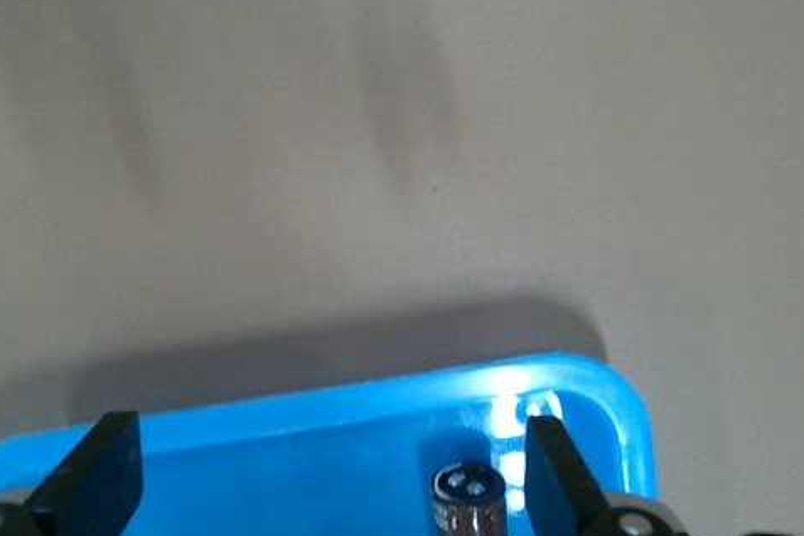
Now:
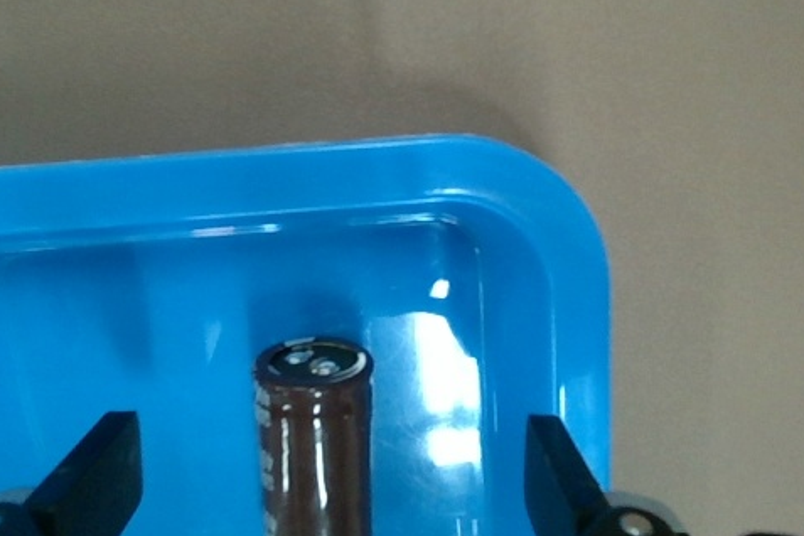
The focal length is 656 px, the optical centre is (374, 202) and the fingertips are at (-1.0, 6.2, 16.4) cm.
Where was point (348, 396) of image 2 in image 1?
[492, 510]
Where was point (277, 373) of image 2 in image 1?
[447, 496]
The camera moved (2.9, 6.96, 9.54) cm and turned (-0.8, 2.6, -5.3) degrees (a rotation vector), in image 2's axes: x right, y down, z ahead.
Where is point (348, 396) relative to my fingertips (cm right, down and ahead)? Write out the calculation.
In image 1: (492, 510)
Lens distortion: small
Without the rotation = (492, 510) rotated by (0.8, -2.6, 5.3) degrees = (433, 505)
Disparity in y = 505 - 396 = 109 px
Pixels from centre = 505 - 202 = 303 px
Depth = (focal length × move down - pixels from centre × move ahead) / disparity = (656 × 6.96 - 303 × 9.54) / 109 = (4565.76 - 2890.62) / 109 = 1675.14 / 109 = 15.4 cm
Right of the camera = (x - centre x) × depth / focal length = (348 - 374) × 15.4 / 656 = -0.6 cm
Down from the camera = (y - centre y) × depth / focal length = (396 - 202) × 15.4 / 656 = 4.6 cm
From the fingertips = (right, down, depth) - fingertips = (-0.6, 4.6, 15.4) - (-1.0, 6.2, 16.4) = (0.4, -1.6, -1.0) cm
Would the fingertips close on that exact spot? maybe
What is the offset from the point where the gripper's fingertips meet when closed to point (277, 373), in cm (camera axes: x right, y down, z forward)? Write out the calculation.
In image 1: (447, 496)
Lens distortion: small
Without the rotation = (447, 496) rotated by (0.8, -2.6, 5.3) degrees = (390, 488)
Disparity in y = 488 - 373 = 115 px
Pixels from centre = 488 - 202 = 286 px
Depth = (focal length × move down - pixels from centre × move ahead) / disparity = (656 × 6.96 - 286 × 9.54) / 115 = (4565.76 - 2728.44) / 115 = 1837.32 / 115 = 16.0 cm
Right of the camera = (x - centre x) × depth / focal length = (277 - 374) × 16.0 / 656 = -2.4 cm
Down from the camera = (y - centre y) × depth / focal length = (373 - 202) × 16.0 / 656 = 4.2 cm
From the fingertips = (right, down, depth) - fingertips = (-2.4, 4.2, 16.0) - (-1.0, 6.2, 16.4) = (-1.4, -2.0, -0.4) cm
Would the fingertips close on that exact spot? no
